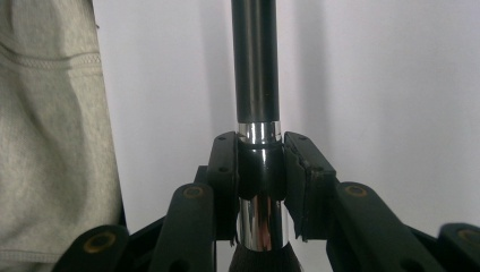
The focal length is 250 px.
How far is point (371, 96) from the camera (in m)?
0.159
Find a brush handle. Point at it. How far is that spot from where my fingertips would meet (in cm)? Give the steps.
Where the fingertips would meet: pixel (259, 150), depth ≈ 11.2 cm
Brush handle: pixel (254, 17), depth ≈ 7.9 cm
Forward = object depth - fingertip depth = 7.9 - 11.2 = -3.3 cm
Right of the fingertips ≈ -0.4 cm
Down from the fingertips ≈ -4.5 cm
Straight-line distance = √(forward² + right² + down²) = √((-3.3)² + (-0.4)² + (-4.5)²) = 5.6 cm
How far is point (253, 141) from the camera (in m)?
0.082
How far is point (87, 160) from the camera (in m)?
0.243
